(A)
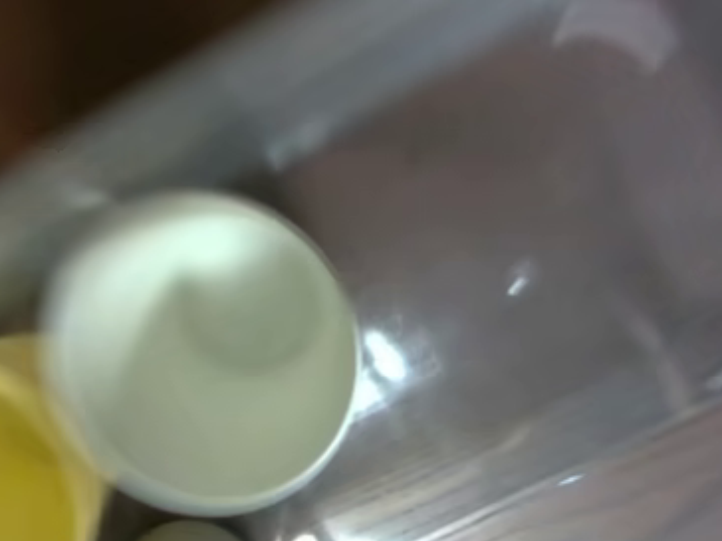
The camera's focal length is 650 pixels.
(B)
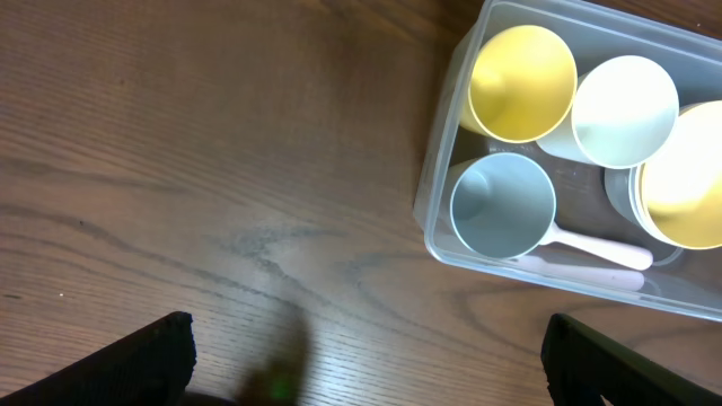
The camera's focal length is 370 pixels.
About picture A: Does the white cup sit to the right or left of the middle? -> left
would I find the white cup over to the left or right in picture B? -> right
